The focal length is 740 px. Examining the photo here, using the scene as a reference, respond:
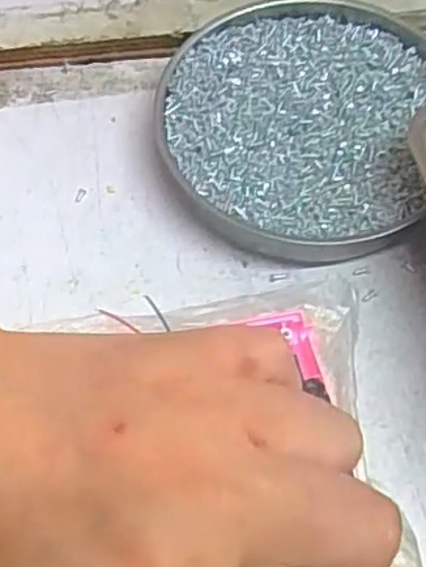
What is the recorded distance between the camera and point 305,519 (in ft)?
0.541

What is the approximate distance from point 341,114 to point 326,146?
0.019 meters

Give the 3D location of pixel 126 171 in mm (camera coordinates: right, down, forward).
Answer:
(-40, -52, 339)

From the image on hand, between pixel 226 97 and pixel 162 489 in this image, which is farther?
pixel 226 97

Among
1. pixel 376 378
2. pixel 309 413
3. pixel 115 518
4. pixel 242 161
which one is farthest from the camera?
pixel 242 161

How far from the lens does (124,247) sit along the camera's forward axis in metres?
0.326

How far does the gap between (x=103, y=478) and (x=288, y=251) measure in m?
0.179

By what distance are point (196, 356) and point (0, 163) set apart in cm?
19.8

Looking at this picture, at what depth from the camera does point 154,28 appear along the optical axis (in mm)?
366

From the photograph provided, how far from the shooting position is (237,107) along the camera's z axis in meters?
0.340

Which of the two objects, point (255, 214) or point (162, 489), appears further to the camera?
point (255, 214)

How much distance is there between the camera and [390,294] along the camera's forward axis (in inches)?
12.41

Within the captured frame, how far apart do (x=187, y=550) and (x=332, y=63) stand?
0.864ft

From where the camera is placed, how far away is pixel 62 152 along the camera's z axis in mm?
345

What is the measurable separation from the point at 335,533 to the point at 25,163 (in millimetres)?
240

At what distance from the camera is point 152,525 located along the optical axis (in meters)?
0.150

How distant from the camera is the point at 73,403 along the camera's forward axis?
0.540 feet

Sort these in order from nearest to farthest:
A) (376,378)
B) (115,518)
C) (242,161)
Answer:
(115,518)
(376,378)
(242,161)

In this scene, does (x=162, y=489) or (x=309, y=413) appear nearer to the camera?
(x=162, y=489)

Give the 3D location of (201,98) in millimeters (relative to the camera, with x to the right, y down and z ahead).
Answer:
(-5, -84, 336)

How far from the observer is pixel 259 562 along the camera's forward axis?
164 mm

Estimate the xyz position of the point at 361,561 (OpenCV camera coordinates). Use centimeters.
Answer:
(3.3, 6.2, 16.6)

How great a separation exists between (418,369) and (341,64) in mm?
149
